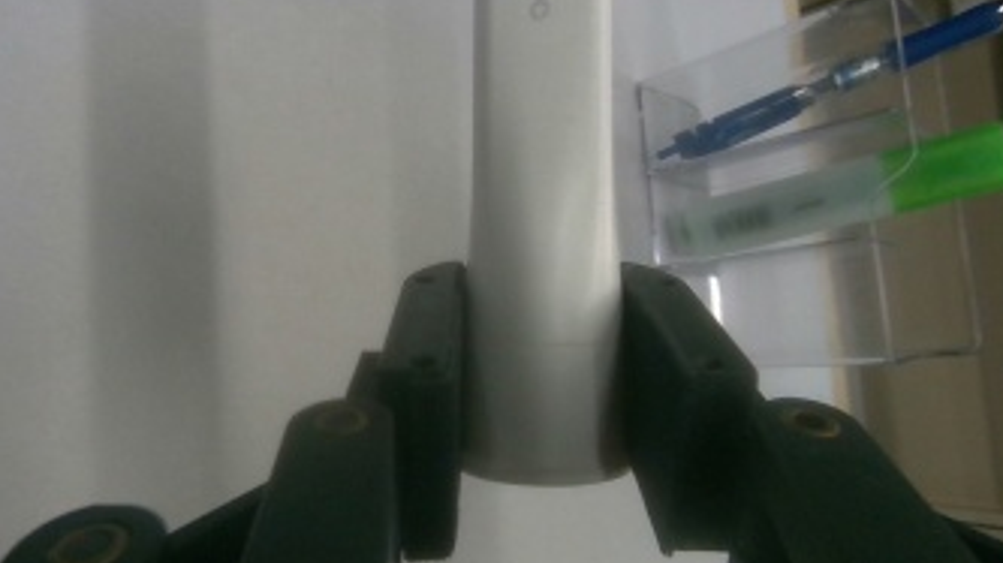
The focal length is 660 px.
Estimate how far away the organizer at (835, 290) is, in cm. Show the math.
Real size: about 12.3 cm
Edges: (782, 27), (826, 361)
Size in the image = sqrt((826 - 782)^2 + (361 - 27)^2) = 337 px
Distance from the camera = focal length * real size / size in the image = 660 * 12.3 / 337 = 24.1 cm
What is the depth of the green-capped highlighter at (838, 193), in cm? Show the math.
Real size: about 2.1 cm
Edges: (831, 165), (846, 224)
Size in the image = sqrt((846 - 831)^2 + (224 - 165)^2) = 61 px
Distance from the camera = focal length * real size / size in the image = 660 * 2.1 / 61 = 22.7 cm
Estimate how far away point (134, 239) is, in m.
0.136
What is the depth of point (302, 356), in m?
0.161
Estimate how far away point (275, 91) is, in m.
0.164
